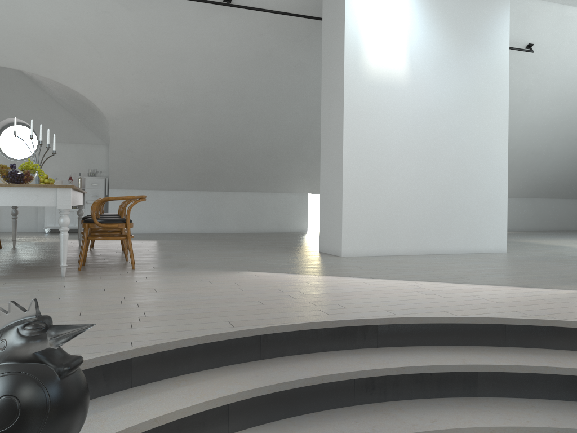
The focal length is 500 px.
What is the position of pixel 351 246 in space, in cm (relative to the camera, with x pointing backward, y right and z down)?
(-637, 80, 58)

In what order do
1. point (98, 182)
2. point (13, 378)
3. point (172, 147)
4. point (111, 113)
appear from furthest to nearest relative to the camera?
point (98, 182)
point (172, 147)
point (111, 113)
point (13, 378)

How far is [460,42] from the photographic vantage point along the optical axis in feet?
22.8

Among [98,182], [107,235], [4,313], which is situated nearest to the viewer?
[4,313]

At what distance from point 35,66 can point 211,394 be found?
23.0 feet

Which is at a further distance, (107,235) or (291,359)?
(107,235)

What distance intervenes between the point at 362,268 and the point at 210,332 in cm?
289

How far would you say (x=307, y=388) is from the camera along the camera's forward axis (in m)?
2.41

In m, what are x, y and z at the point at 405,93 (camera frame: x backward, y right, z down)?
(-6.65, 1.56, -1.44)

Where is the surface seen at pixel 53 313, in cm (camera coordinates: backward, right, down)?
(-294, -139, 66)

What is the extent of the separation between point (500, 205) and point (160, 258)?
4.78 m

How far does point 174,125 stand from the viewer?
9.08 metres

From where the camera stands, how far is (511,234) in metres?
11.8

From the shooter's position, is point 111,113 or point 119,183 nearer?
point 111,113

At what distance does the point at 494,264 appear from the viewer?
570 cm

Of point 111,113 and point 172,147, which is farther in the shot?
point 172,147

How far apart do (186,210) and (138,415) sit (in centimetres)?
892

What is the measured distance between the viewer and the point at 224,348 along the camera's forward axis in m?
2.56

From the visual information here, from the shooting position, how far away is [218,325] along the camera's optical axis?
2.71 m

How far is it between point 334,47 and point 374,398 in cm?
509

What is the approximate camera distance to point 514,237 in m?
10.7

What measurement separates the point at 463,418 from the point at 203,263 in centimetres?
359

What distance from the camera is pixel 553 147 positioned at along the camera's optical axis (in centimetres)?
1213
